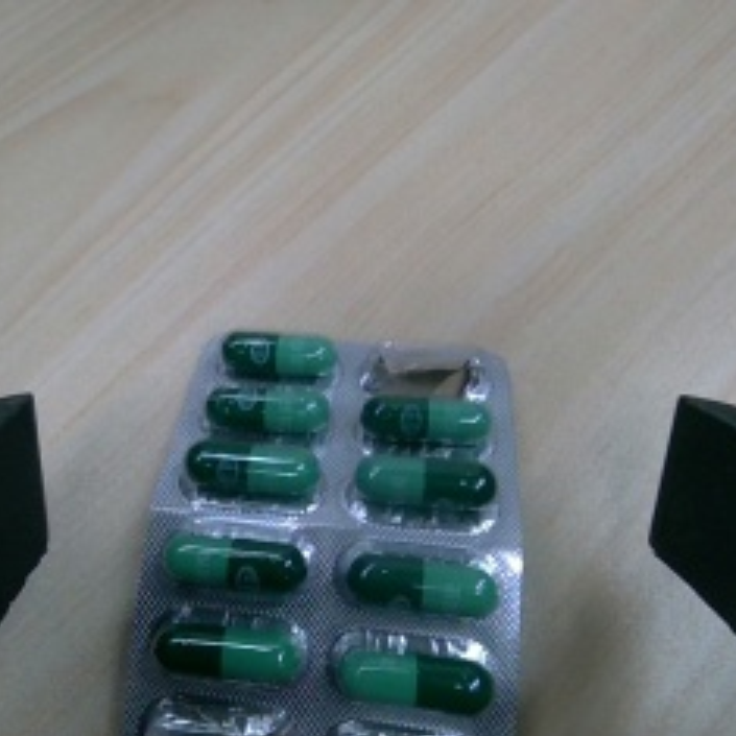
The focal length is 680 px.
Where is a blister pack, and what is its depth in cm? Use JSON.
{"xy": [330, 602], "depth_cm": 10.6}
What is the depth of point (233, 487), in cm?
11.4
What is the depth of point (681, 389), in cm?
12.5
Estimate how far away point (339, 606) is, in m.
0.106
